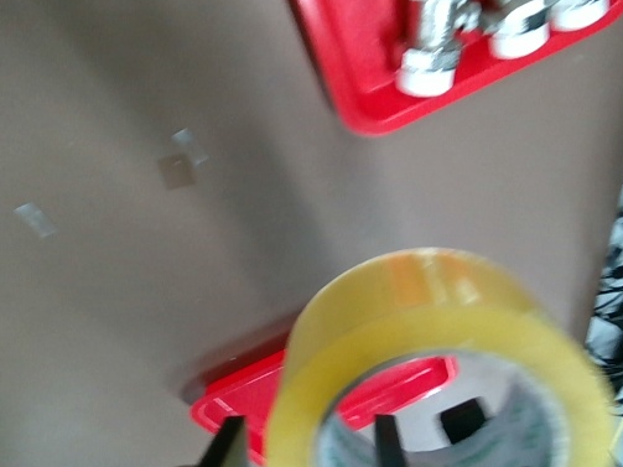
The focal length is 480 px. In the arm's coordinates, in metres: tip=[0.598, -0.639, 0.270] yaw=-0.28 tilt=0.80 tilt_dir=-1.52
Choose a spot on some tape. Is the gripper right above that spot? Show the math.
Tape: pixel (436, 292)
Where the gripper would land: (307, 431)
Gap right in the image ≈ 0.050 m
Gap up in the image ≈ 0.041 m
Image right, in the arm's axes = (cos(yaw), sin(yaw)) = (cos(-0.28), sin(-0.28)) = (0.961, -0.276)
Image up, in the arm's axes = (-sin(yaw), cos(yaw)) = (0.276, 0.961)
Move = gap right × image right + gap up × image up = 0.050 × (0.961, -0.276) + 0.041 × (0.276, 0.961) = (0.059, 0.026) m
Goal = tip + move = (0.598, -0.639) + (0.059, 0.026) = (0.657, -0.613) m
Length of the move = √(0.059² + 0.026²) = 0.064 m
Lined up (within 0.02 m)? 0.064 ≥ 0.02, so no
